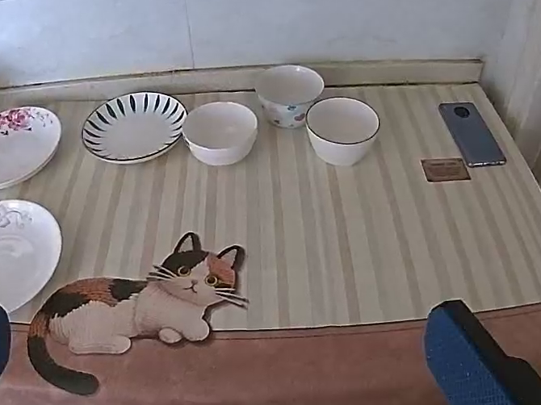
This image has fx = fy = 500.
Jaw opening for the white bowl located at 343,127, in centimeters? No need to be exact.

11 centimeters

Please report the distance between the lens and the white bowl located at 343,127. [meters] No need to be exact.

0.81 meters

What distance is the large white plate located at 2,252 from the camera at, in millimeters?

678 millimeters

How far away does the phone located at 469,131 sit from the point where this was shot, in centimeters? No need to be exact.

78 centimeters

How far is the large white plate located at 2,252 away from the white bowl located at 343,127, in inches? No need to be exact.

23 inches

